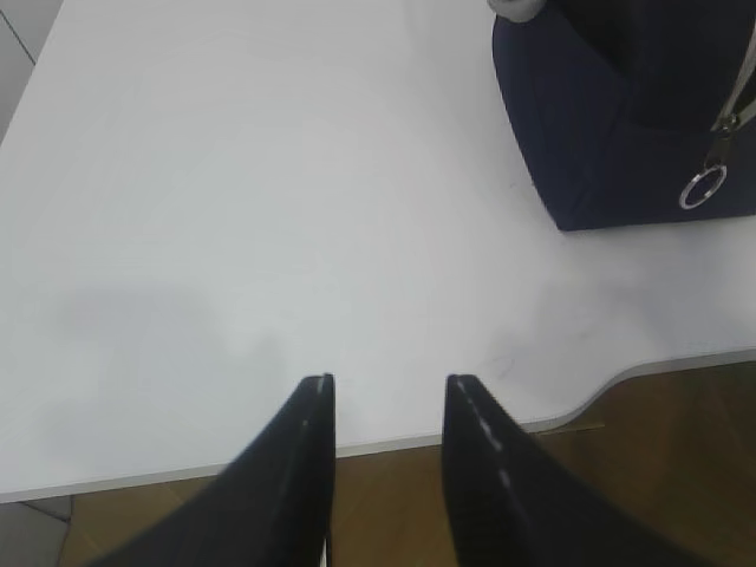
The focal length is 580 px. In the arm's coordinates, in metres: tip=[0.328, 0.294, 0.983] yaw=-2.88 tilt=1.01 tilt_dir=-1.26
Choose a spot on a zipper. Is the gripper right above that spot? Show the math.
Zipper: at (730, 121)
Spot straight below the gripper: below the image
Gap right in the image ≈ 0.165 m
Gap up in the image ≈ 0.186 m
Image right, in the arm's axes = (cos(yaw), sin(yaw)) = (cos(-2.88), sin(-2.88)) = (-0.966, -0.259)
Image up, in the arm's axes = (-sin(yaw), cos(yaw)) = (0.259, -0.966)
Move = gap right × image right + gap up × image up = 0.165 × (-0.966, -0.259) + 0.186 × (0.259, -0.966) = (-0.111, -0.222) m
Goal = tip + move = (0.328, 0.294) + (-0.111, -0.222) = (0.217, 0.072) m
Distance to move = √((-0.111)² + (-0.222)²) = 0.248 m
Lined up (within 0.02 m)? 0.248 ≥ 0.02, so no
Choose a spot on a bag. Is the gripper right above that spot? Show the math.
Bag: at (629, 93)
Spot straight below the gripper: below the image
Gap right in the image ≈ 0.115 m
Gap up in the image ≈ 0.196 m
Image right, in the arm's axes = (cos(yaw), sin(yaw)) = (cos(-2.88), sin(-2.88)) = (-0.966, -0.259)
Image up, in the arm's axes = (-sin(yaw), cos(yaw)) = (0.259, -0.966)
Move = gap right × image right + gap up × image up = 0.115 × (-0.966, -0.259) + 0.196 × (0.259, -0.966) = (-0.060, -0.219) m
Goal = tip + move = (0.328, 0.294) + (-0.060, -0.219) = (0.268, 0.075) m
Distance to move = √((-0.060)² + (-0.219)²) = 0.227 m
Lined up (within 0.02 m)? 0.227 ≥ 0.02, so no
